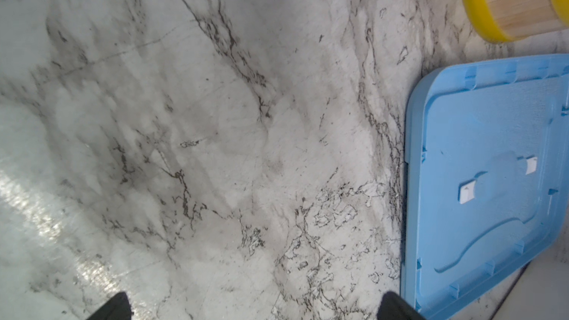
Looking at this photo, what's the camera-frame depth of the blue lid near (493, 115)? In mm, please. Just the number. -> 270
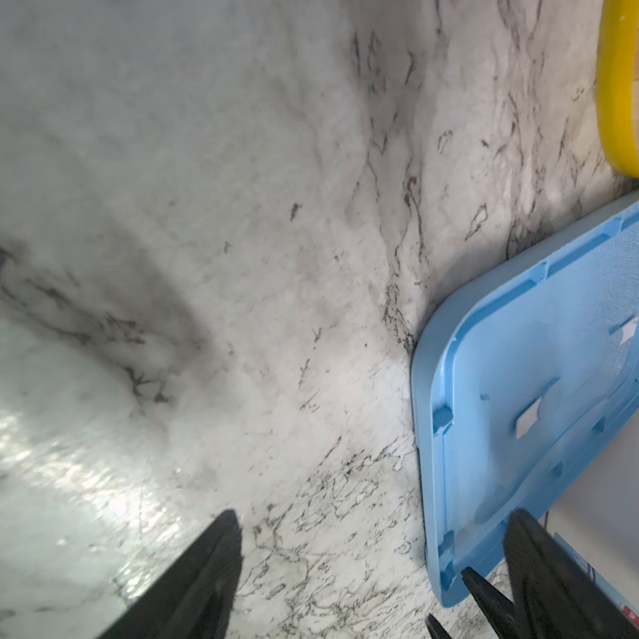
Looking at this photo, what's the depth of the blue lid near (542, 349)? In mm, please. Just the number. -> 223
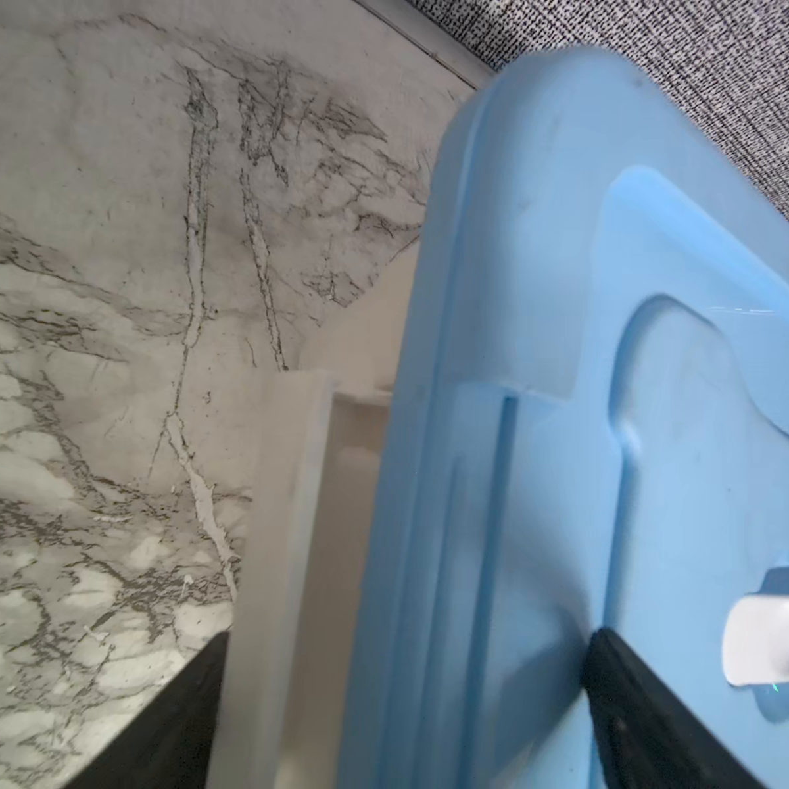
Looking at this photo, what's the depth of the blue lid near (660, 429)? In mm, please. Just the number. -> 104
